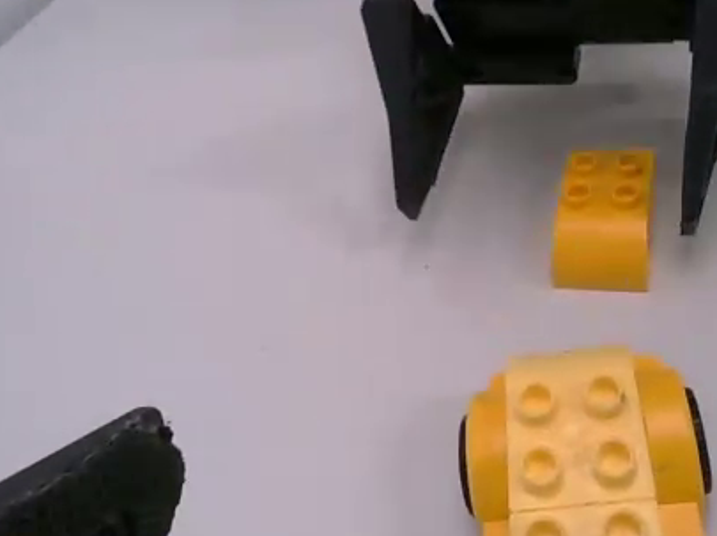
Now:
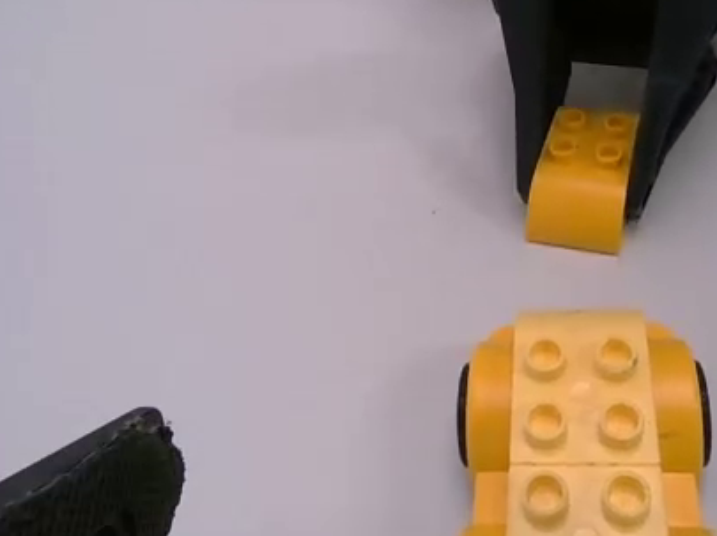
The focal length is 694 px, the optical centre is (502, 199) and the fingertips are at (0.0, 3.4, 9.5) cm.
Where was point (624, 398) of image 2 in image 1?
[615, 436]
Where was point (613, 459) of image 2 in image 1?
[609, 497]
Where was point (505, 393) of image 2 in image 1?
[501, 441]
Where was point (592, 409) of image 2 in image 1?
[585, 449]
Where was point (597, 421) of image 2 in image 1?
[591, 460]
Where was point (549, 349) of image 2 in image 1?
[539, 393]
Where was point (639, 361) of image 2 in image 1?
[627, 397]
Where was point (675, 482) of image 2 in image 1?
[678, 512]
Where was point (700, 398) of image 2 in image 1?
[693, 427]
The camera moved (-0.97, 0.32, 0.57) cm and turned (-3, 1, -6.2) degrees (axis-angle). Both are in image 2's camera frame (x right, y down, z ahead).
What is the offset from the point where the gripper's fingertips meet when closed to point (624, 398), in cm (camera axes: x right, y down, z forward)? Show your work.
In image 1: (615, 436)
Lens distortion: small
Corrected for the turn = (615, 436) rotated by (3, -1, 6.2) degrees = (577, 406)
Shift in x = 577 - 624 = -47 px
Pixels from centre = 577 - 502 = 75 px
Depth = (focal length · move right - pixels from centre · move ahead) / shift = (694 · (-0.97) - 75 · 0.57) / (-47) = (-673.18 - 42.75) / (-47) = -715.93 / (-47) = 15.2 cm
Right of the camera = (x - centre x) · depth / focal length = (624 - 502) · 15.2 / 694 = 2.7 cm
Down from the camera = (y - centre y) · depth / focal length = (398 - 199) · 15.2 / 694 = 4.4 cm
From the fingertips = (right, down, depth) - fingertips = (2.7, 4.4, 15.2) - (0.0, 3.4, 9.5) = (2.7, 1.0, 5.7) cm
Would the fingertips close on that exact spot? no
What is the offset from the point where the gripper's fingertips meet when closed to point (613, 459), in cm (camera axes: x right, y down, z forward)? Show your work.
In image 1: (609, 497)
Lens distortion: small
Corrected for the turn = (609, 497) rotated by (3, -1, 6.2) degrees = (564, 463)
Shift in x = 564 - 613 = -49 px
Pixels from centre = 564 - 502 = 62 px
Depth = (focal length · move right - pixels from centre · move ahead) / shift = (694 · (-0.97) - 62 · 0.57) / (-49) = (-673.18 - 35.34) / (-49) = -708.52 / (-49) = 14.5 cm
Right of the camera = (x - centre x) · depth / focal length = (613 - 502) · 14.5 / 694 = 2.3 cm
Down from the camera = (y - centre y) · depth / focal length = (459 - 199) · 14.5 / 694 = 5.4 cm
From the fingertips = (right, down, depth) - fingertips = (2.3, 5.4, 14.5) - (0.0, 3.4, 9.5) = (2.3, 2.0, 5.0) cm
Would the fingertips close on that exact spot? no
